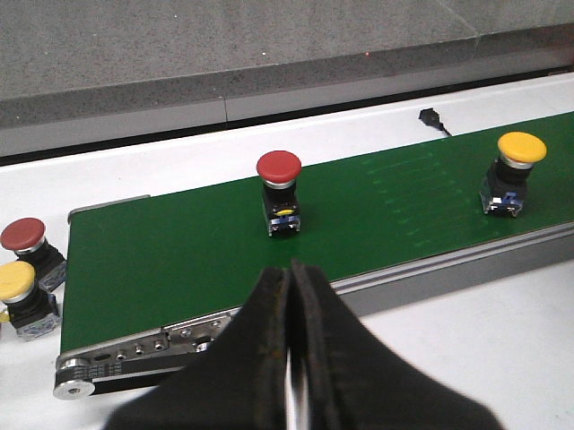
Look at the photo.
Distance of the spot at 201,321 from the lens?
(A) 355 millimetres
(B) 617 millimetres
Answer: A
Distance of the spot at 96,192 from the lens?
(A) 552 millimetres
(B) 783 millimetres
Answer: A
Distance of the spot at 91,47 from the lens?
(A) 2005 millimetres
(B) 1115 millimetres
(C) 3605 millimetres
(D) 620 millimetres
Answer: D
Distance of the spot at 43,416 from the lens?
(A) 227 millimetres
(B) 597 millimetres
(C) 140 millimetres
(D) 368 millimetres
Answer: D
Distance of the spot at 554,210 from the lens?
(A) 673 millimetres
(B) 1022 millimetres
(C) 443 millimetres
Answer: C
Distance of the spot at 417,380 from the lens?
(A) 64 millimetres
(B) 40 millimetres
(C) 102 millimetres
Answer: A
